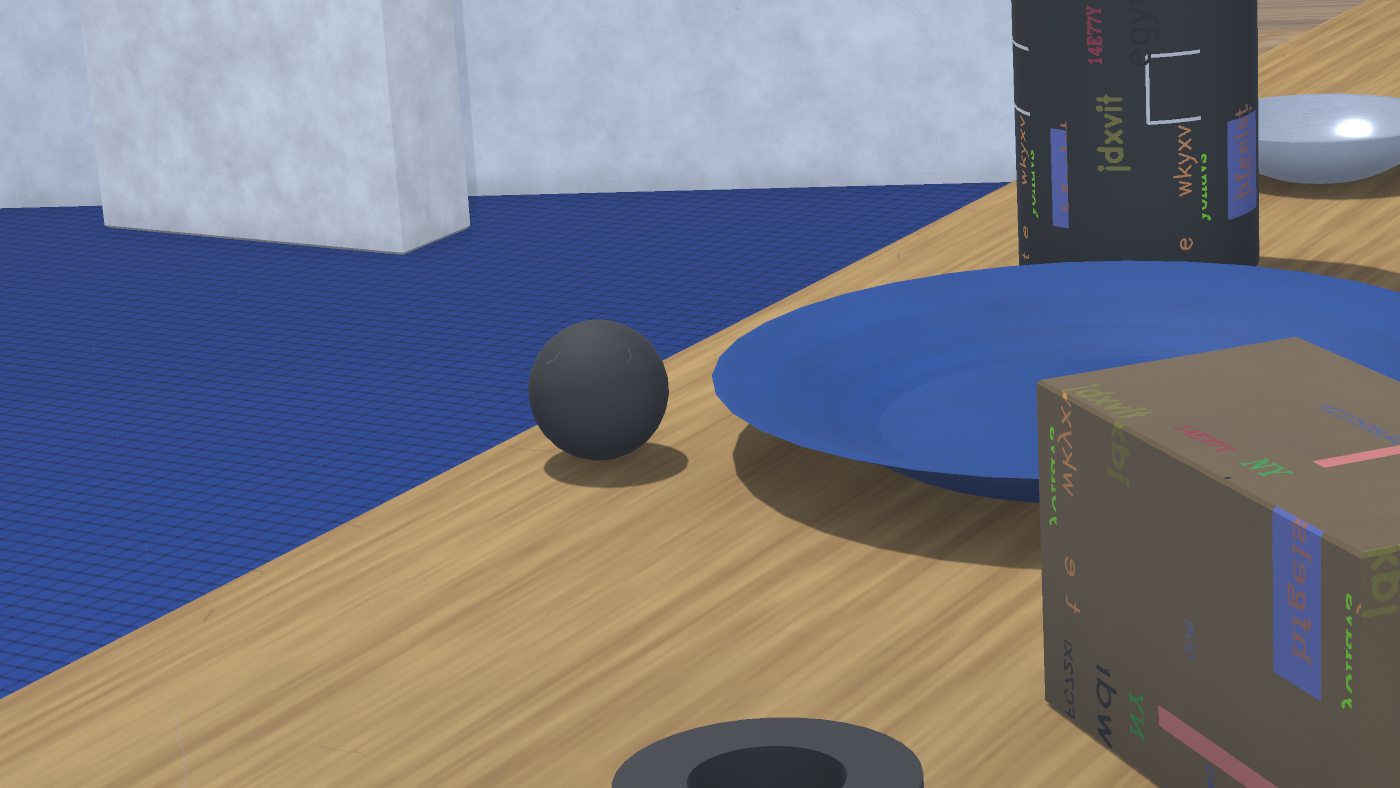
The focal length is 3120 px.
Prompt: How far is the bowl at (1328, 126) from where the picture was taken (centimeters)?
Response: 120.7 cm

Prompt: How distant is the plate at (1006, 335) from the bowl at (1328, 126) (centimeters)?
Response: 30.5 cm

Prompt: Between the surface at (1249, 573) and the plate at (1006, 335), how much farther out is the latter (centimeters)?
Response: 35.6 cm

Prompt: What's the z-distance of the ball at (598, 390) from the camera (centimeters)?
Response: 86.4 cm

